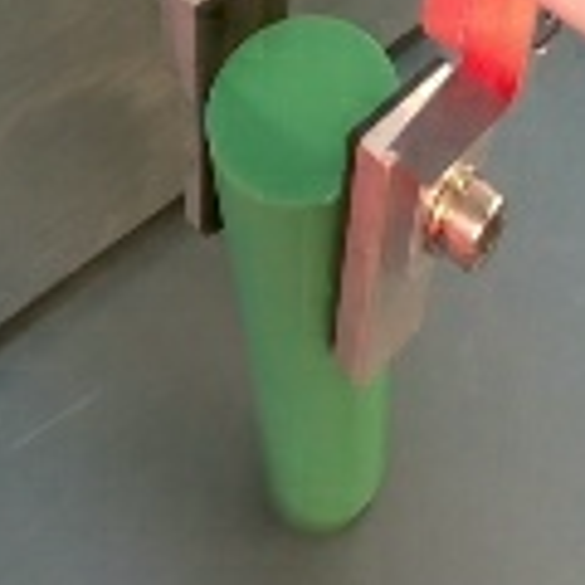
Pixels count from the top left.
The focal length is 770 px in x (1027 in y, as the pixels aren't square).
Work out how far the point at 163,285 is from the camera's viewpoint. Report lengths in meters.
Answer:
approx. 0.242 meters
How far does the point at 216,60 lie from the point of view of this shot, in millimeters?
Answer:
approx. 137 millimeters
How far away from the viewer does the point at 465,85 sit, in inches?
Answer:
approx. 4.5 inches
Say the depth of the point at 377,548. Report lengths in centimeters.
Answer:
approx. 20.2 centimeters
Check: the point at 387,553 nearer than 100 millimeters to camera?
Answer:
no
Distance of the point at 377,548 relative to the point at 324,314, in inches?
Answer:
approx. 3.3 inches
